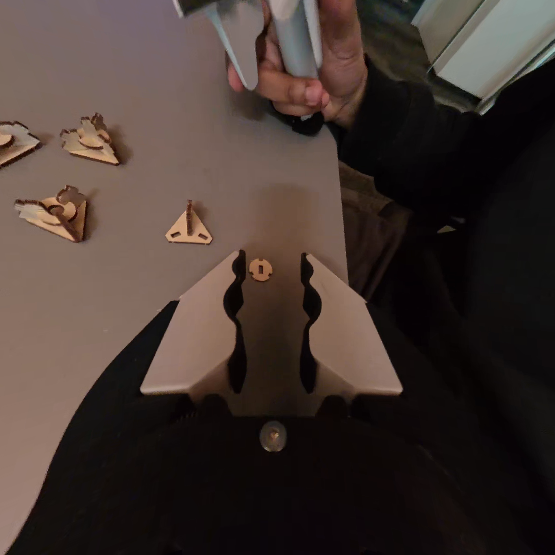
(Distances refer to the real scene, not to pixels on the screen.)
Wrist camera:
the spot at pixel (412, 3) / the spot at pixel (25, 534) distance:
192.1 inches
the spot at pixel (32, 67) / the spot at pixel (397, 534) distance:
11.9 inches
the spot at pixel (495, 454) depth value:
6.2 inches
